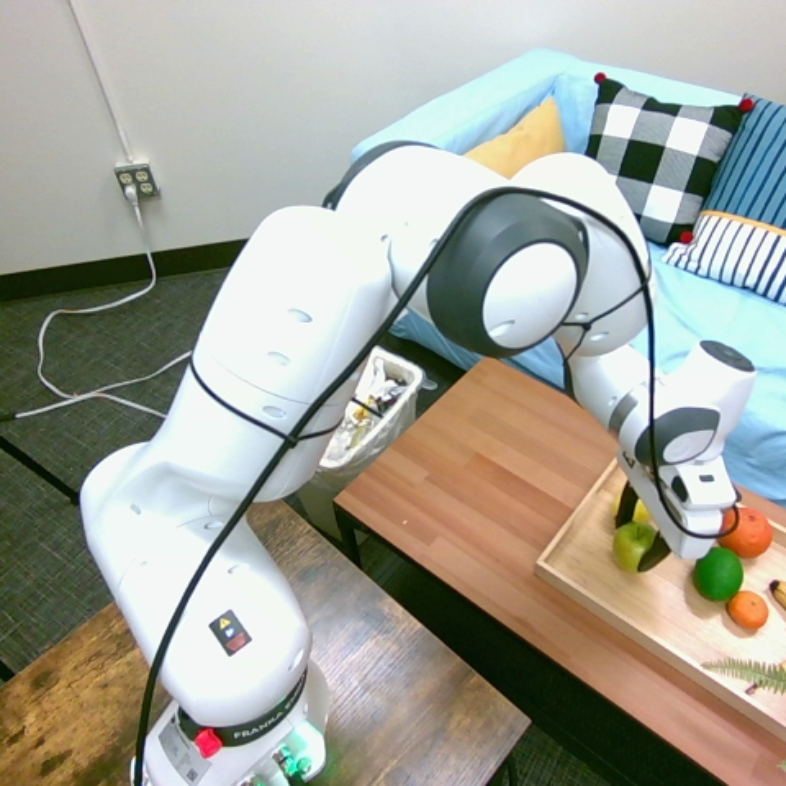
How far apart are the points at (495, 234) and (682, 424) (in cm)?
41.1
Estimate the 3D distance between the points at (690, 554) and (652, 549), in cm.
8.5
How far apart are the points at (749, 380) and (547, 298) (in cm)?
43.8
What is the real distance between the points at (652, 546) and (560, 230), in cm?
61.2
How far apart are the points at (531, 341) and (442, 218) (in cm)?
9.5
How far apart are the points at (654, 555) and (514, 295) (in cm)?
61.7
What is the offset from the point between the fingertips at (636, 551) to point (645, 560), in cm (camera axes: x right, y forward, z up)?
-0.2, -4.8, -0.2
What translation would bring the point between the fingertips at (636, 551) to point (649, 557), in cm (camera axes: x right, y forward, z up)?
0.0, -5.6, 0.5
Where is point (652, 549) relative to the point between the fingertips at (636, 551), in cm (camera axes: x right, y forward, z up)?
0.2, -6.4, 1.8
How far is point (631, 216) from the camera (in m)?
0.49
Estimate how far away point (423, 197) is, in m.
0.41
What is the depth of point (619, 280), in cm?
49.5
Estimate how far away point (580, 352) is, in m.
0.57
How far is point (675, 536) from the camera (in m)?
0.81
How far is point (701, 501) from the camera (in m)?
0.76
